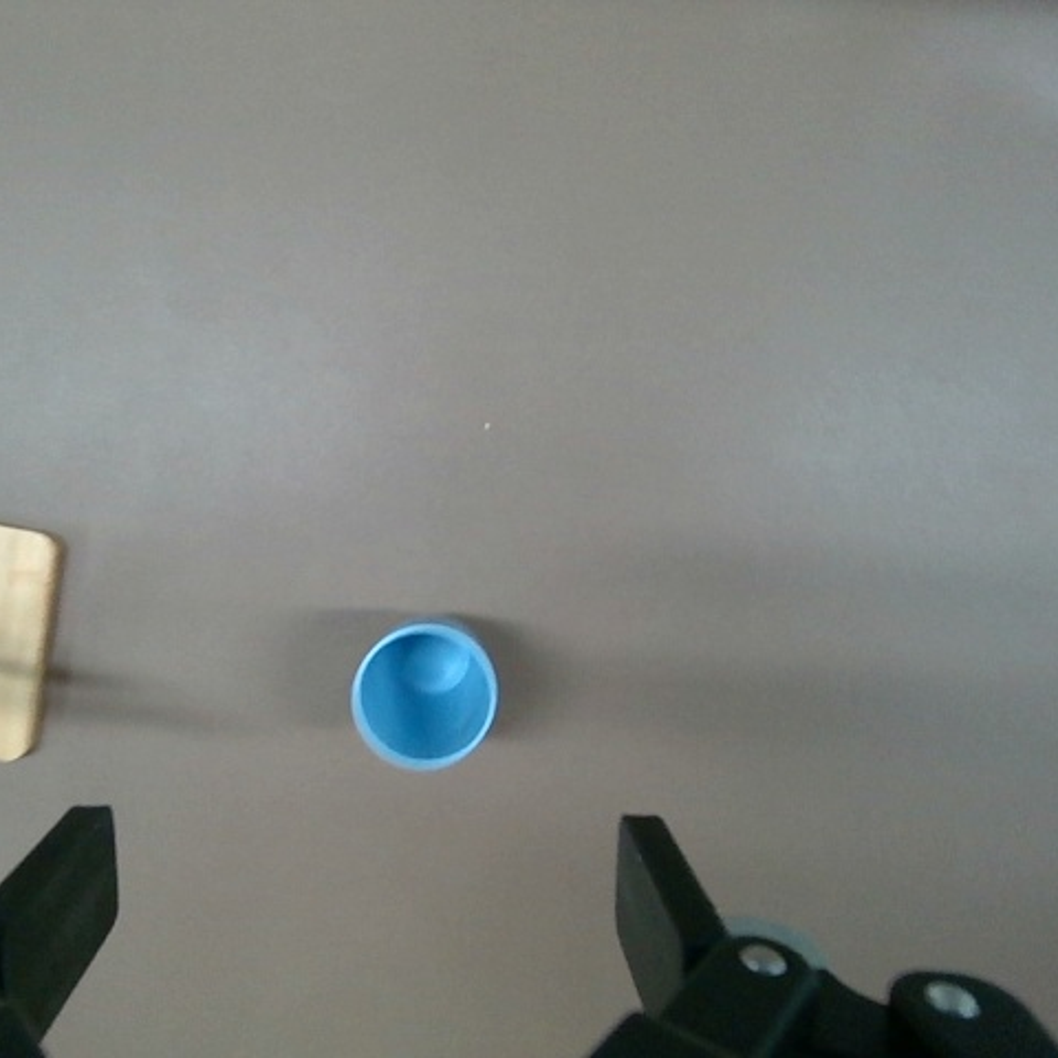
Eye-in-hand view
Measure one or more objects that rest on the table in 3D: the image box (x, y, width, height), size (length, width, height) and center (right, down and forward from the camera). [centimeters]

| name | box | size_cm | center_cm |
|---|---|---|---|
| blue cup | [353, 622, 145, 149] | [8.1, 6.4, 9.3] | [-6.2, 9.9, 52.4] |

